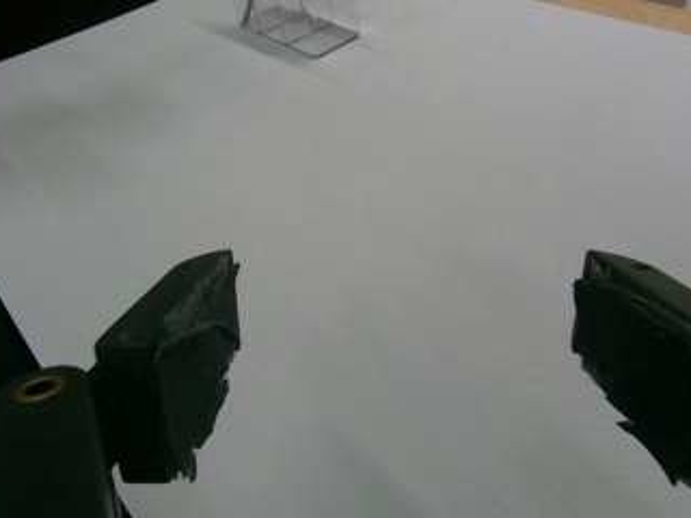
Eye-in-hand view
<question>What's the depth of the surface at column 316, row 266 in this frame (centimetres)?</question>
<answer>About 25.9 centimetres from the camera.</answer>
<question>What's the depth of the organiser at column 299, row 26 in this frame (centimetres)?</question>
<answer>About 44.4 centimetres from the camera.</answer>
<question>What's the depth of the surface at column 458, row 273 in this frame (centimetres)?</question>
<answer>About 24.3 centimetres from the camera.</answer>
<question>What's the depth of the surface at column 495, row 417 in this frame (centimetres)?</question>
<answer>About 19.1 centimetres from the camera.</answer>
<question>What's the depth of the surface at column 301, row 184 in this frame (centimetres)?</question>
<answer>About 30.5 centimetres from the camera.</answer>
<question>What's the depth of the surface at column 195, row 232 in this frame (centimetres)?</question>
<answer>About 28.9 centimetres from the camera.</answer>
